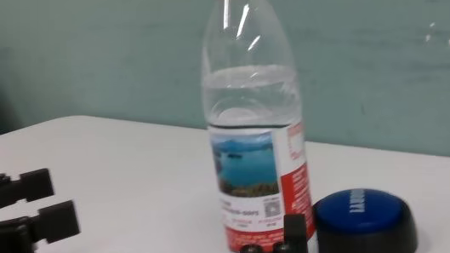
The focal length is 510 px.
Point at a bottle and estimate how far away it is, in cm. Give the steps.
Position in the image: (250, 83)
Opposite edges: (204, 112), (300, 96)
Apparent size = √((300 − 204)² + (112 − 96)²) = 97 px
Actual size ≈ 6.1 cm
Distance from the camera = focal length × actual size / apparent size = 510 × 6.1 / 97 = 32.1 cm
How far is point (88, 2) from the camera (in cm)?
85.7
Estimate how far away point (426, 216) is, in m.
0.447
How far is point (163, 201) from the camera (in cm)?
54.0
